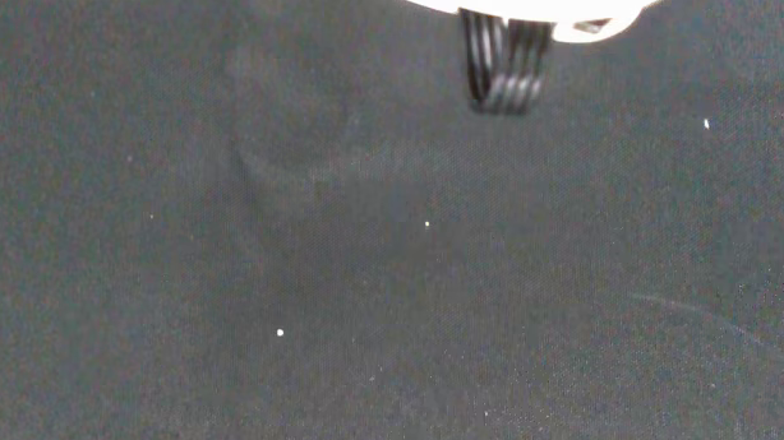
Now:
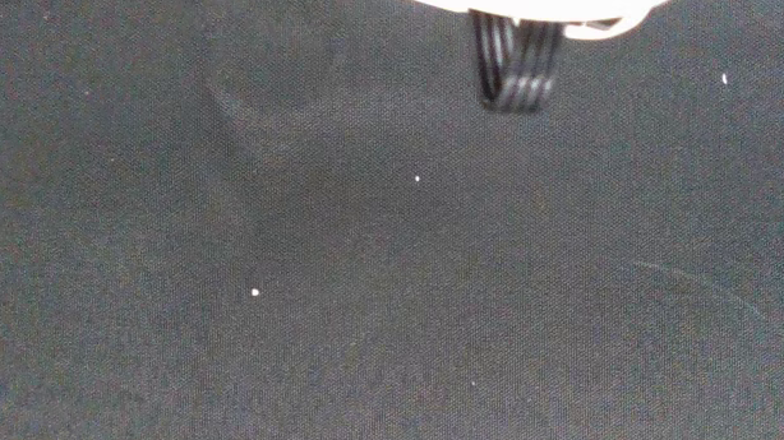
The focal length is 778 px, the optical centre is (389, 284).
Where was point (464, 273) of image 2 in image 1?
[473, 310]
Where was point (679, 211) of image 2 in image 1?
[672, 246]
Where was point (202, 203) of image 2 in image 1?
[231, 253]
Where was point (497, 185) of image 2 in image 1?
[501, 228]
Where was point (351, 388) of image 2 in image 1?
[371, 421]
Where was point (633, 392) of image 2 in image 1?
[640, 419]
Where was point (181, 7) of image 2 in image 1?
[213, 80]
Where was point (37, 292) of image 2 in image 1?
[82, 339]
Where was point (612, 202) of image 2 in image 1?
[608, 239]
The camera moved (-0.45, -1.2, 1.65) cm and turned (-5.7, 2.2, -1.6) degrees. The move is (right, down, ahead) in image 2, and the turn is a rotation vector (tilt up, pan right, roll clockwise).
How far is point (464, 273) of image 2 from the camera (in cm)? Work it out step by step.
Match in image 1: (473, 310)
Lens distortion: small
Without the rotation = (473, 310) rotated by (5.7, -2.2, 1.6) degrees = (443, 234)
Shift in y = 234 - 273 = -39 px
Pixels from centre = 234 - 284 = -50 px
Depth = (focal length * move down - pixels from centre * move ahead) / shift = (778 * (-1.2) - (-50) * 1.65) / (-39) = (-933.6 - (-82.5)) / (-39) = -851.1 / (-39) = 21.8 cm
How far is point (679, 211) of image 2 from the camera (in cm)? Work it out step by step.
Match in image 1: (672, 246)
Lens distortion: small
Without the rotation = (672, 246) rotated by (5.7, -2.2, 1.6) degrees = (643, 176)
Shift in x = 643 - 679 = -36 px
Pixels from centre = 643 - 389 = 254 px
Depth = (focal length * move right - pixels from centre * move ahead) / shift = (778 * (-0.45) - 254 * 1.65) / (-36) = (-350.1 - 419.1) / (-36) = -769.2 / (-36) = 21.4 cm
